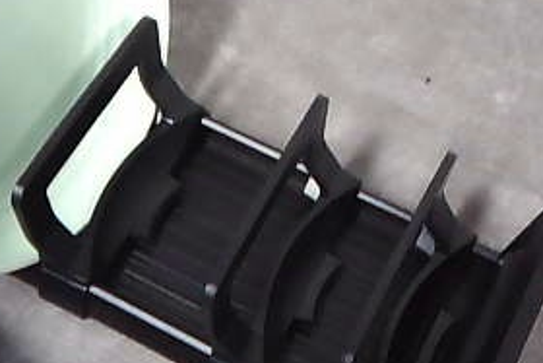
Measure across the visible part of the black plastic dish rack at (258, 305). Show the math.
Physical span ≈ 18.2 cm
Edges: (47, 143), (521, 352)
Span in pixels = √((521 − 47)² + (352 − 143)²) = 518 px
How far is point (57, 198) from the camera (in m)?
0.364
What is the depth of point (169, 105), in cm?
37.0
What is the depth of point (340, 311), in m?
0.358
